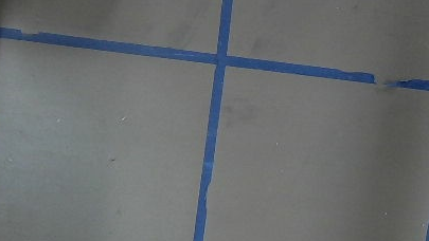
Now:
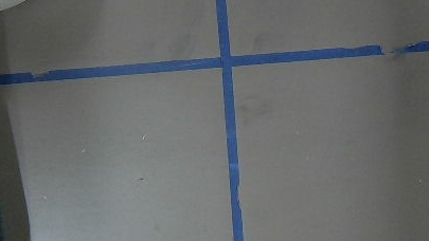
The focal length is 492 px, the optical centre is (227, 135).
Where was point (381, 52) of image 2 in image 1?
[374, 81]
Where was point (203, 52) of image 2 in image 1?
[200, 45]
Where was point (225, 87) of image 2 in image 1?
[214, 84]
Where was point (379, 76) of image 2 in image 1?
[367, 104]
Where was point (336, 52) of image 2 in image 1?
[330, 72]
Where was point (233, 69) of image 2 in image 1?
[226, 68]
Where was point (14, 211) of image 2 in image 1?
out of view
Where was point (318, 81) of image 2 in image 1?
[307, 97]
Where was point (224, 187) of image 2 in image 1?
[194, 184]
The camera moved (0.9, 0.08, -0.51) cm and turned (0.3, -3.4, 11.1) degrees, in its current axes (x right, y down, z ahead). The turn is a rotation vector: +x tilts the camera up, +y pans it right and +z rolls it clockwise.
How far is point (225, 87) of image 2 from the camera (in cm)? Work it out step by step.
Match in image 1: (214, 84)
Lens distortion: small
Corrected for the turn = (214, 84) rotated by (-0.3, 3.4, -11.1) degrees = (234, 87)
Shift in x = 234 - 225 = 9 px, too small to triangulate
Estimated depth ≈ 48.2 cm
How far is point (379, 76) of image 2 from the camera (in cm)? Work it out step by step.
Match in image 1: (367, 104)
Lens distortion: small
Corrected for the turn = (367, 104) rotated by (-0.3, 3.4, -11.1) degrees = (390, 76)
Shift in x = 390 - 379 = 11 px
Pixels from centre = 390 - 227 = 163 px
Depth = (focal length * move right - pixels from centre * move ahead) / shift = (492 * 0.9 - 163 * (-0.51)) / 11 = (442.8 - (-83.13)) / 11 = 525.93 / 11 = 47.8 cm
